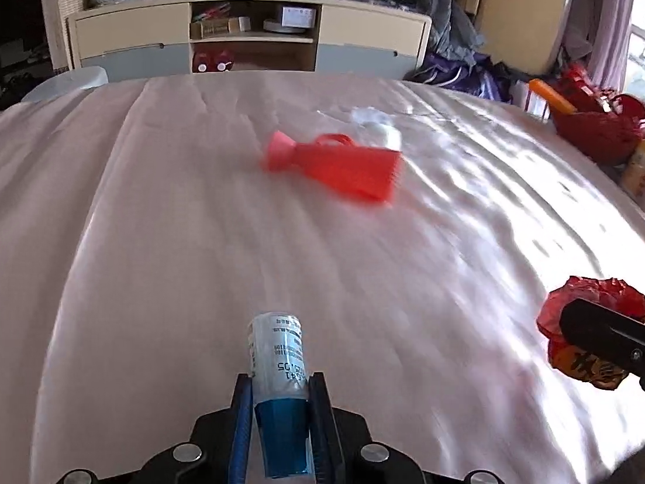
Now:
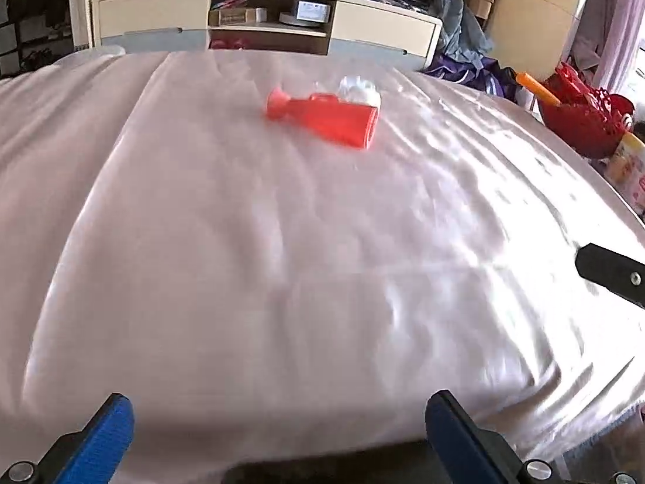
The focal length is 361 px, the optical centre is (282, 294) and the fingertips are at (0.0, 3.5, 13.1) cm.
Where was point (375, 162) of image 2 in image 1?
[401, 224]
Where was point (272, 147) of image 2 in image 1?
[278, 214]
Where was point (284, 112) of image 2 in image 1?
[289, 162]
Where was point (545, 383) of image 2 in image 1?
out of view
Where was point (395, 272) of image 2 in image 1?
[442, 397]
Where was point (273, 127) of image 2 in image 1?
[277, 183]
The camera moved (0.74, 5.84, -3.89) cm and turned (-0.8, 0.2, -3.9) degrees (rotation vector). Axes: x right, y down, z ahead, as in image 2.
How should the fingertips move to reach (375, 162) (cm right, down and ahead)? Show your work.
Same point in image 1: (401, 224)
Lens distortion: too large to triangulate
Depth by eye ≈ 25.3 cm
Right of the camera ≈ 7.0 cm
Down from the camera ≈ -9.9 cm
From the fingertips = (right, down, depth) − fingertips = (7.0, -9.9, 25.3) − (0.0, 3.5, 13.1) = (7.0, -13.4, 12.2) cm
Is that point where the fingertips would close? no
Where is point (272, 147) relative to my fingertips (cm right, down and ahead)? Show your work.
Same point in image 1: (278, 214)
Lens distortion: too large to triangulate
Depth by eye ≈ 24.7 cm
Right of the camera ≈ -0.7 cm
Down from the camera ≈ -10.7 cm
From the fingertips = (right, down, depth) − fingertips = (-0.7, -10.7, 24.7) − (0.0, 3.5, 13.1) = (-0.7, -14.2, 11.6) cm
Is that point where the fingertips would close? no
